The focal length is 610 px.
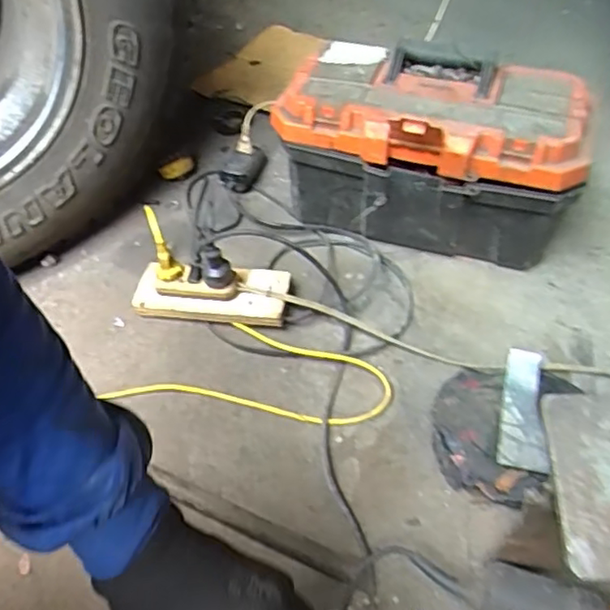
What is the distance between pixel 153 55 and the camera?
0.752 m

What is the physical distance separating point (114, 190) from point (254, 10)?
31.51 inches

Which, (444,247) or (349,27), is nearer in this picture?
(444,247)

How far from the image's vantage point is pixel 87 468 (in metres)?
0.346

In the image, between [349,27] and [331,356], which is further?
[349,27]

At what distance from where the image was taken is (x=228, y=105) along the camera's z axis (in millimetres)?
1145

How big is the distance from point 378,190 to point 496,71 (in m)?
0.216

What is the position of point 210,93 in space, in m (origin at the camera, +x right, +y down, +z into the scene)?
(-0.179, -0.399, 1.152)

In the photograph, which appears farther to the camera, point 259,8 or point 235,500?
point 259,8

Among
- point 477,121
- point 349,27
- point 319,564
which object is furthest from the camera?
point 349,27

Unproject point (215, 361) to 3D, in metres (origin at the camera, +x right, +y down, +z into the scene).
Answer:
(-0.115, 0.072, 0.780)

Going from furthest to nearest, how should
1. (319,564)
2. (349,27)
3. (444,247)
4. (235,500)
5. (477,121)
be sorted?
(349,27), (444,247), (477,121), (235,500), (319,564)

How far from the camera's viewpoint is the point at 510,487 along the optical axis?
628 millimetres

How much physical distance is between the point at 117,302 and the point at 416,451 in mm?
453

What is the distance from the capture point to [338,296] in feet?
2.682

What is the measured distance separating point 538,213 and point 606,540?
46.4cm

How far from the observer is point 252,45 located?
133.5cm

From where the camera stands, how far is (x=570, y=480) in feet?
1.313

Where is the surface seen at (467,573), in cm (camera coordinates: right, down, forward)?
(15.7, 25.8, 58.6)

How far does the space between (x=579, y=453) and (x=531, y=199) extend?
0.403m

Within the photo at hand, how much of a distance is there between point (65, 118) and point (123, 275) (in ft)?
0.746

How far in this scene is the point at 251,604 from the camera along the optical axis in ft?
1.218

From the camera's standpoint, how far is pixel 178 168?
0.988 metres
